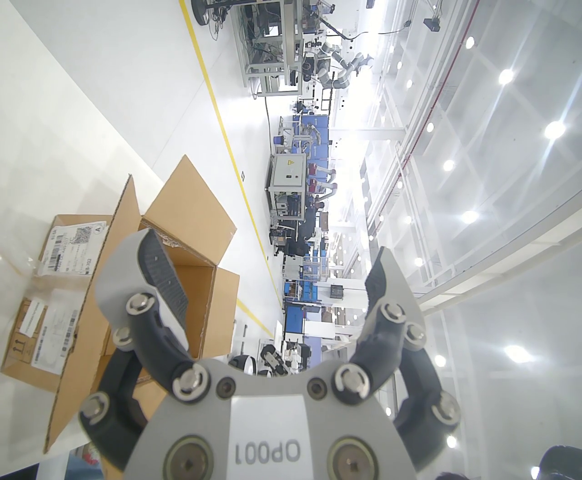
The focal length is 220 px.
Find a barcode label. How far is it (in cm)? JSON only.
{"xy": [55, 255], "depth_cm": 31.9}
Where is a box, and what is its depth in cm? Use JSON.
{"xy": [197, 230], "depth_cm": 44.4}
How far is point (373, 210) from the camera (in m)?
7.451
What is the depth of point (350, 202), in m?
7.512
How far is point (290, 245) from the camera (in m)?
6.478
